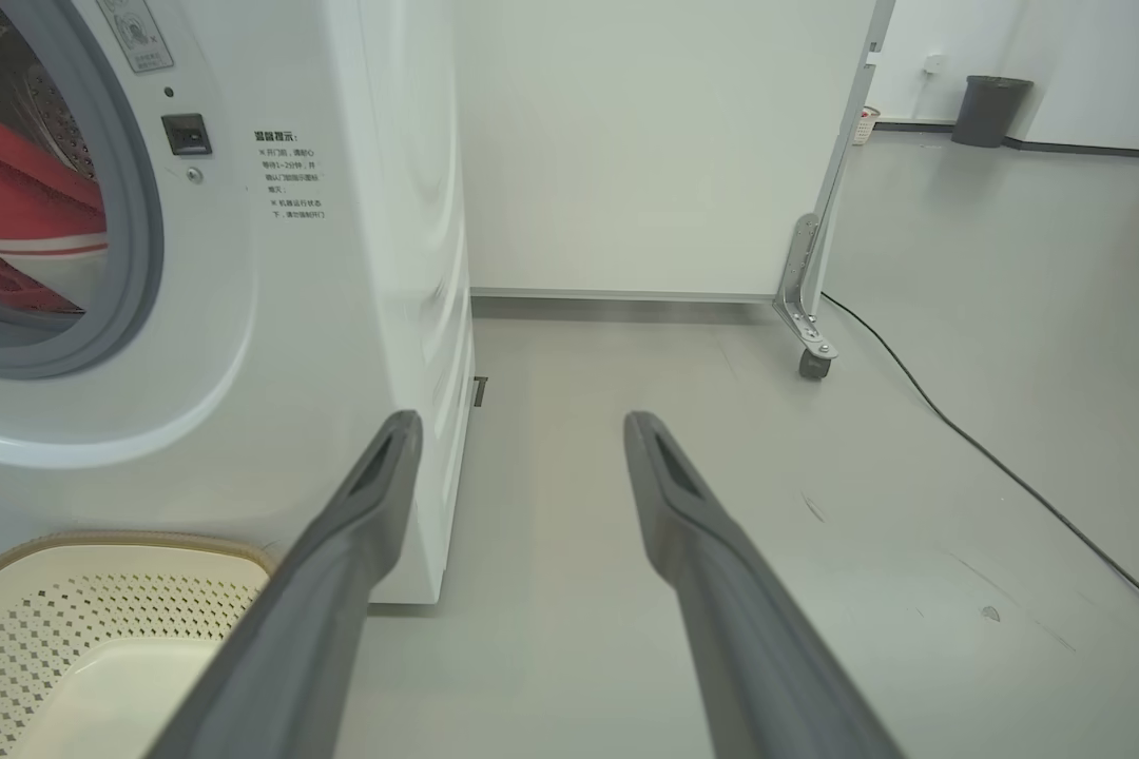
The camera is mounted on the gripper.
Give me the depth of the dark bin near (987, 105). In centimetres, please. Its depth is about 204.3 cm.
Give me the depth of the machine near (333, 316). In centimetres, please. Its depth is about 31.7 cm.
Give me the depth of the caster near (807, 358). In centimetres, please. Its depth is about 85.2 cm.
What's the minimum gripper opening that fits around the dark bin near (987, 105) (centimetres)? I'd estimate 21.9 cm.
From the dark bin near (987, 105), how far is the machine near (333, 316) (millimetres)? Roughly 3003 mm.
